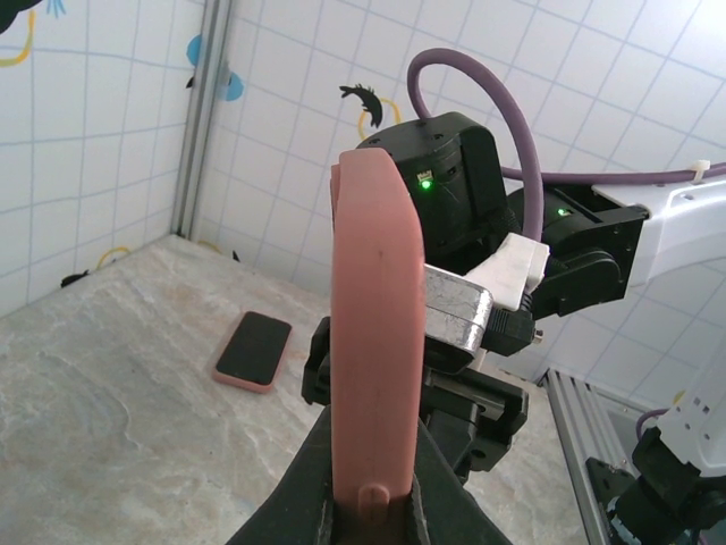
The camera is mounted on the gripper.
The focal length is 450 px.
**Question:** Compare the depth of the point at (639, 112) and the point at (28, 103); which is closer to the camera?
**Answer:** The point at (28, 103).

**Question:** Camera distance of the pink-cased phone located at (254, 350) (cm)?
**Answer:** ~57.3cm.

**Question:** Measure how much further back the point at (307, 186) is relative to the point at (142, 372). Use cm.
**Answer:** ~28.2cm.

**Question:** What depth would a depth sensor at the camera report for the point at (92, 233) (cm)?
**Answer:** ~62.5cm.

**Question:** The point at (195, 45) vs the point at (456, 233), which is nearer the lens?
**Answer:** The point at (456, 233).

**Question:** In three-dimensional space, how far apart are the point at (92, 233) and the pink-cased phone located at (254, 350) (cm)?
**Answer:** ~29.4cm.

